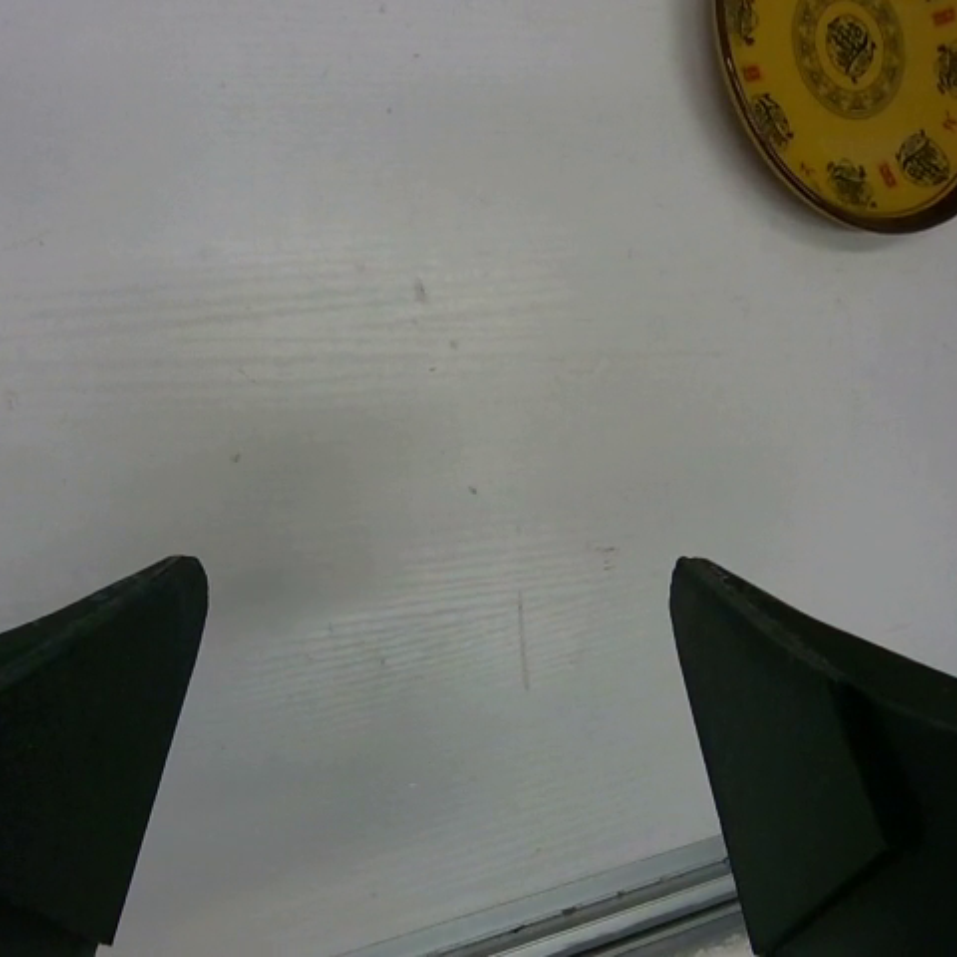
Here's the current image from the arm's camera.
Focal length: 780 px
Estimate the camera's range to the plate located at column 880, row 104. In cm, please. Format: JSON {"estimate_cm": 30.0}
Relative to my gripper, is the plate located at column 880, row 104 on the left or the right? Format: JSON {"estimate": "right"}
